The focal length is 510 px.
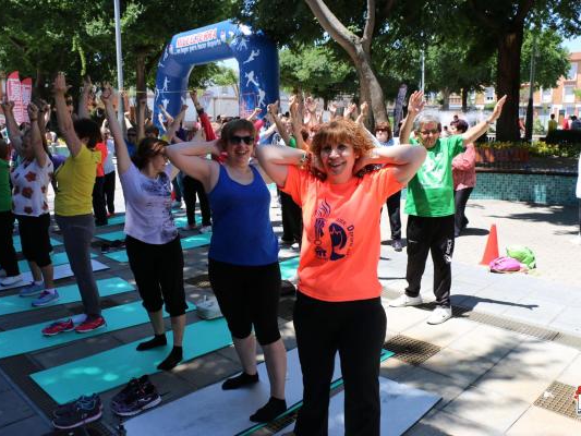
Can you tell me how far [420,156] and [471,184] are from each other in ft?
20.9

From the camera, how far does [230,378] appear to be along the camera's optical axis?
150 inches

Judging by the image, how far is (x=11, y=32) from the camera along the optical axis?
2398 centimetres

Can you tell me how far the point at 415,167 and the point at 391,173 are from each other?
125 mm

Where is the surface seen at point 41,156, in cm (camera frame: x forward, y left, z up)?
(519, 252, 62)

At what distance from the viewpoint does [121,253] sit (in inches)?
311

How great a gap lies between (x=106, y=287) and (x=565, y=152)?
13718 millimetres

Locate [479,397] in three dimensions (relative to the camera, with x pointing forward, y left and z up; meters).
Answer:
(3.64, -1.36, -1.29)

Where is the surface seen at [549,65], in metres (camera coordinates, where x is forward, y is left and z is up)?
(40.09, -20.60, 12.08)

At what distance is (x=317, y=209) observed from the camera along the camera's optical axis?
8.47 feet

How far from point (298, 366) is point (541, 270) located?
4.24 meters

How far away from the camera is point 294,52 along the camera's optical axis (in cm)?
1591

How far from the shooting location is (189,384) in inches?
153

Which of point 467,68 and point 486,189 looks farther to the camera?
point 467,68

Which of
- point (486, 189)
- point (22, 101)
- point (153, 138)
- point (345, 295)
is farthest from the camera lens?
point (22, 101)

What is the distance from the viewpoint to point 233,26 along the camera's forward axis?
50.0 ft

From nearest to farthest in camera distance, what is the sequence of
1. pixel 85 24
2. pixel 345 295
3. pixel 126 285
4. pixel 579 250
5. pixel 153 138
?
pixel 345 295, pixel 153 138, pixel 126 285, pixel 579 250, pixel 85 24

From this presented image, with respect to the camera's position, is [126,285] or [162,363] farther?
[126,285]

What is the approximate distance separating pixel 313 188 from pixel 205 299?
337 centimetres

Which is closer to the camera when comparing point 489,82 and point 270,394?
point 270,394

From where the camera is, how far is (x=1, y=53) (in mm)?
30431

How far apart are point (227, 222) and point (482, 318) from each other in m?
3.15

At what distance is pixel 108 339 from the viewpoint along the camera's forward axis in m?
4.75
